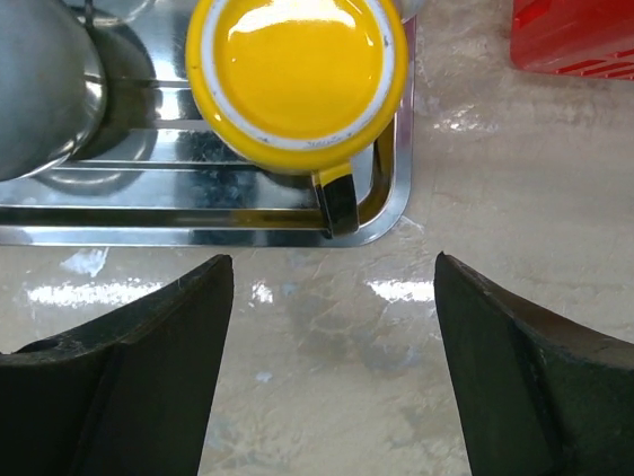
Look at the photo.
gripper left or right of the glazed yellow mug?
right
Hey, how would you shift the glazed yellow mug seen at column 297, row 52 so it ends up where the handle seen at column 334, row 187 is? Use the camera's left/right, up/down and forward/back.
0.5 inches right, 1.8 inches down, 0.9 inches forward
